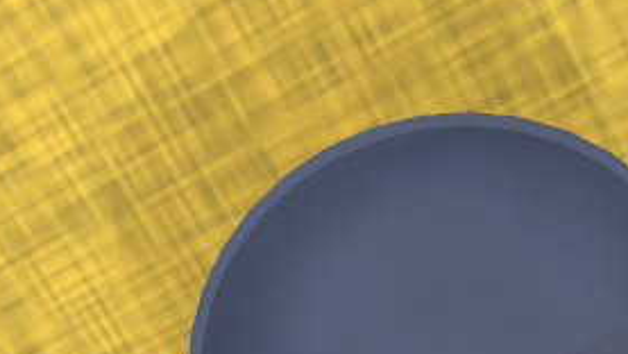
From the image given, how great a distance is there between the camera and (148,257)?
0.248m

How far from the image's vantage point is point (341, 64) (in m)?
0.240

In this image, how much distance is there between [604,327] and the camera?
0.242 meters

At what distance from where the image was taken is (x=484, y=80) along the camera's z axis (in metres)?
0.240

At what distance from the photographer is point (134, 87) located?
0.791 ft

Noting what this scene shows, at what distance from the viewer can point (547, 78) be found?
24.0 cm

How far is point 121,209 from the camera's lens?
0.807ft
